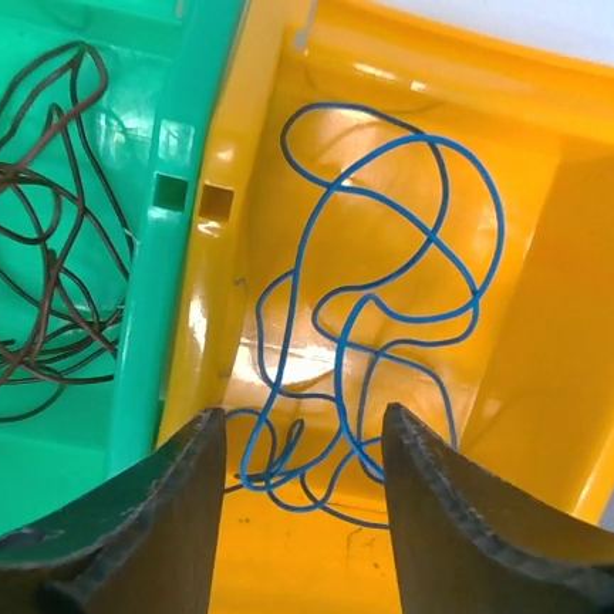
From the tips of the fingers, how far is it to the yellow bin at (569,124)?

approx. 10.4 cm

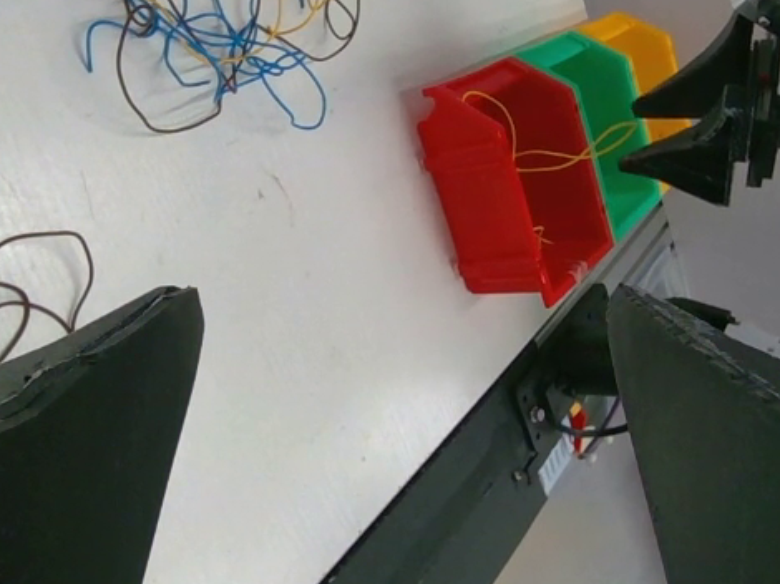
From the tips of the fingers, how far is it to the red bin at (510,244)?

approx. 39.4 cm

